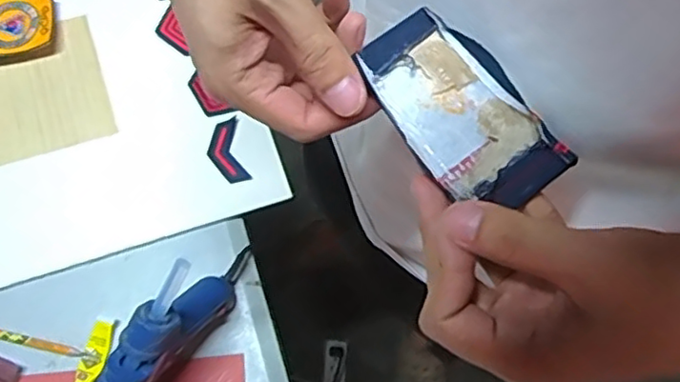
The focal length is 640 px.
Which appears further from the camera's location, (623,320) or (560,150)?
(560,150)

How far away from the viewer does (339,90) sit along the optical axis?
27.9 centimetres

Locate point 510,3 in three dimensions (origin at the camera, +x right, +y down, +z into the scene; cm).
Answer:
(7.4, -8.2, 28.3)

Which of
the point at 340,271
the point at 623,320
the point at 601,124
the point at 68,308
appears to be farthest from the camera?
the point at 340,271

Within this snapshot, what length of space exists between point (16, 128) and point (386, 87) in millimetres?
474

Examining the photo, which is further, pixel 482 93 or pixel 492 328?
pixel 482 93

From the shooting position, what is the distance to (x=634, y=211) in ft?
1.05

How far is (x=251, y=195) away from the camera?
2.018ft

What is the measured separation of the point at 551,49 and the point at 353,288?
106.9 cm

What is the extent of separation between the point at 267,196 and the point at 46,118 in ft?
0.76

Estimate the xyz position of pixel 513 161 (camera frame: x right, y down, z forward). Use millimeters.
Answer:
(76, -13, 284)

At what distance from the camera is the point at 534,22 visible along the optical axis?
10.86 inches

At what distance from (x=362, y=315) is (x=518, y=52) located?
41.60 inches

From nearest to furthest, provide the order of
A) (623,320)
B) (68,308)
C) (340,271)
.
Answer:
(623,320) < (68,308) < (340,271)

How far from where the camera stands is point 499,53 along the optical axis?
0.30 meters

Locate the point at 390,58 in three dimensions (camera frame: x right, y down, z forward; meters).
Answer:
(0.023, -0.060, 0.293)

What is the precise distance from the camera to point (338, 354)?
1234mm

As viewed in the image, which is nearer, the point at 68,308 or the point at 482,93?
the point at 482,93

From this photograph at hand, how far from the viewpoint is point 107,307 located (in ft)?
1.89

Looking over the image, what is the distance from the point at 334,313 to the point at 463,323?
1.05m

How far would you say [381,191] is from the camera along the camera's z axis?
0.46 meters

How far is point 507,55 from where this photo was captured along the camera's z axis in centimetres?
29.7

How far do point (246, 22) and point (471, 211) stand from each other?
0.403ft
